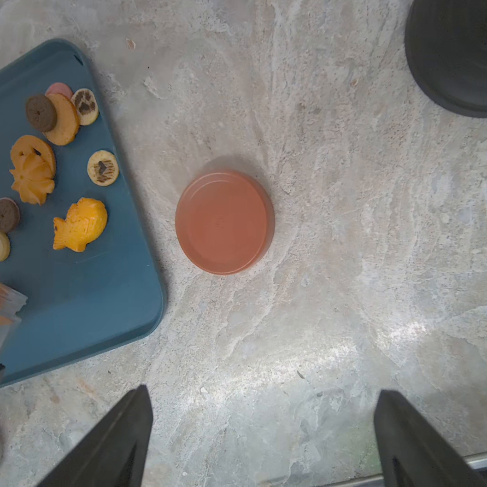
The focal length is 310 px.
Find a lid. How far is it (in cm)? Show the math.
Location: (225, 219)
Edges: (176, 231), (273, 213)
Apparent size = √((273 - 176)² + (231 - 213)²) = 99 px
Actual size ≈ 8.5 cm
Distance = focal length · actual size / apparent size = 310 · 8.5 / 99 = 26.6 cm
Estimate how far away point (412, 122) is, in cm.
23.7
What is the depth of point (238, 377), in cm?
28.1
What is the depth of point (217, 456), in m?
0.29
